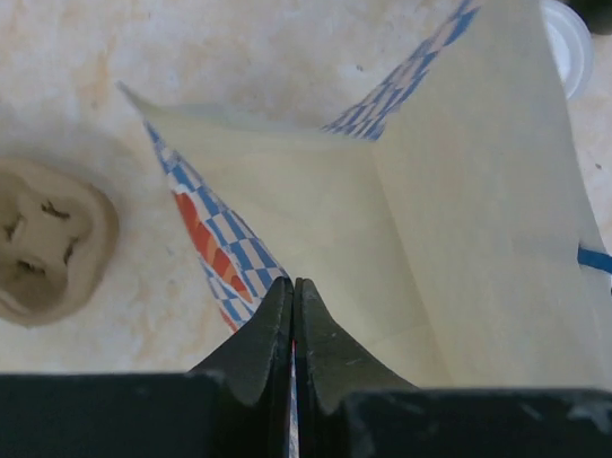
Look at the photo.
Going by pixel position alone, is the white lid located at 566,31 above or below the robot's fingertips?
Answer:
above
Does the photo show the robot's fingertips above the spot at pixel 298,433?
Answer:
yes
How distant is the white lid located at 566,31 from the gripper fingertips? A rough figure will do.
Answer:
0.38 meters
